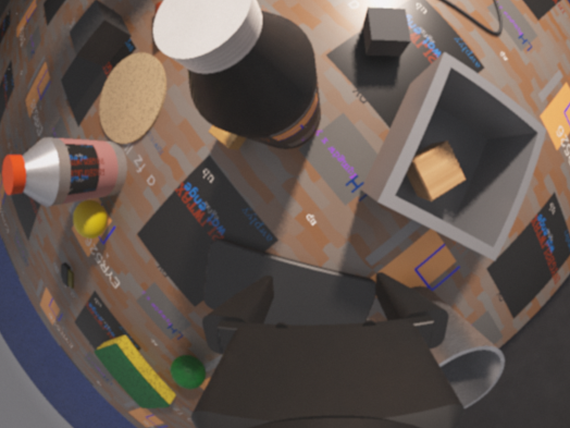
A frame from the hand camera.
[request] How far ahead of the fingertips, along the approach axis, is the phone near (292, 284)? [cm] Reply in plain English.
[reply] The gripper's remaining advance to be level with the phone near (292, 284) is 6.8 centimetres.
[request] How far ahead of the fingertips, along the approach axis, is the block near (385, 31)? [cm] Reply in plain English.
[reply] The gripper's remaining advance to be level with the block near (385, 31) is 3.7 centimetres.
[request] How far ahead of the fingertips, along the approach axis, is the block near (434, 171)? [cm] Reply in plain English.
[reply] The gripper's remaining advance to be level with the block near (434, 171) is 3.4 centimetres.
